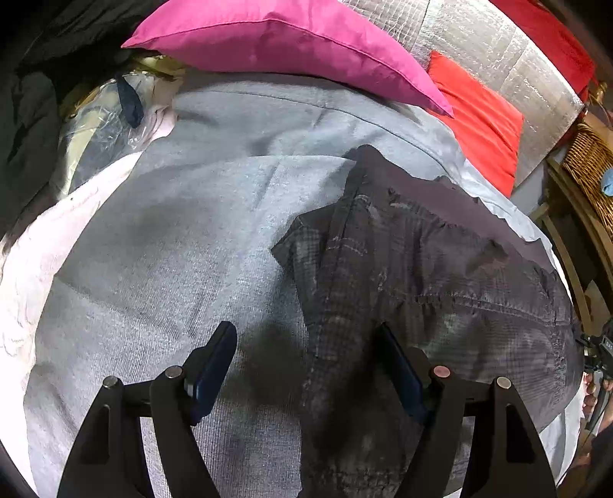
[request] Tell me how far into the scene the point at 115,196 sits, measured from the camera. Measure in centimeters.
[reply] ~18.6 cm
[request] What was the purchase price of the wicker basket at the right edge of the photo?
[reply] The photo cannot show that.
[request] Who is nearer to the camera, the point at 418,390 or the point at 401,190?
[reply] the point at 418,390
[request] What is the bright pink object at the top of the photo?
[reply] It is a pillow or cushion.
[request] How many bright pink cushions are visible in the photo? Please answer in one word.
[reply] One
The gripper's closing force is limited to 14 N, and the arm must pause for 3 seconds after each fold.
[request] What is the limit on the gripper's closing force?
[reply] 14 N
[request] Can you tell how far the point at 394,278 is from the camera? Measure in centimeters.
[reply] ~14.5 cm
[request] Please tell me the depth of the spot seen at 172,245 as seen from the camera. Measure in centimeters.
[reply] ~16.8 cm
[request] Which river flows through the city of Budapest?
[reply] The Danube
